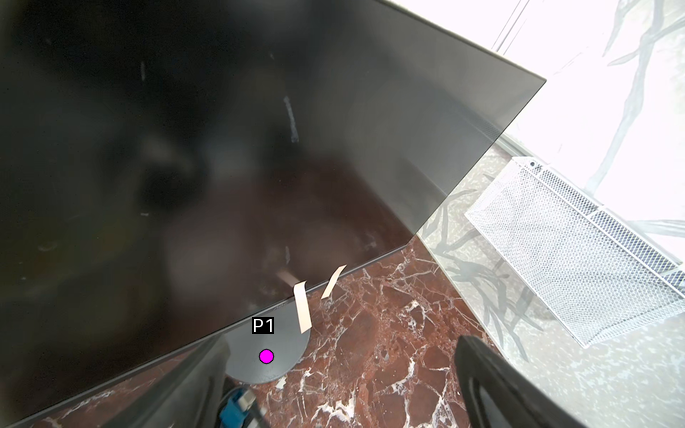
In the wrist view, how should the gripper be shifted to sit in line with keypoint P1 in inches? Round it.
Left: 6 inches / down: 14 inches.

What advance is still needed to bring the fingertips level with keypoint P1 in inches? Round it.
9 inches.

